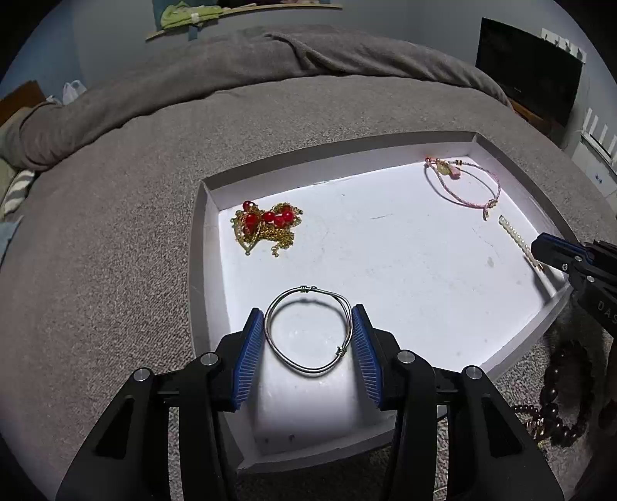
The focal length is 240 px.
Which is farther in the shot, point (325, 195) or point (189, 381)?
point (325, 195)

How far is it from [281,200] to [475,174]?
0.680 ft

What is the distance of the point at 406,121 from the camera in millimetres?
278

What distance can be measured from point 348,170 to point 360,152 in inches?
0.80

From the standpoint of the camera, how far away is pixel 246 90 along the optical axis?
1.306 feet

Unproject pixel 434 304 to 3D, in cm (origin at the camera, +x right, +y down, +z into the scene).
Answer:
(7.8, 3.1, 13.1)

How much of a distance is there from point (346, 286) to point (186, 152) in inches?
10.36

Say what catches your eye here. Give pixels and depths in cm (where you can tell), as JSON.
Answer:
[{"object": "dark screen", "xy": [528, 69]}, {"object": "silver wire bangle", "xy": [308, 331]}, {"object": "shallow white tray", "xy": [201, 246], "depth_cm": 13.6}]

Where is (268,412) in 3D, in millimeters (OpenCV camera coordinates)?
(-20, 81, 102)

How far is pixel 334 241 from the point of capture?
164 mm

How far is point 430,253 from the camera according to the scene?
0.498 ft

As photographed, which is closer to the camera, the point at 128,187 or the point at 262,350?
the point at 262,350

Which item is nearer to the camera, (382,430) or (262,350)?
(382,430)

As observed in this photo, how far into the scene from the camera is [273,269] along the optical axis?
153 mm

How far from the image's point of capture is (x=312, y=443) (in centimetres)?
9.1

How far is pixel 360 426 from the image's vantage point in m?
0.095

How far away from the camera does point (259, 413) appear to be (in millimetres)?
102

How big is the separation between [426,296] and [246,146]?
239 mm
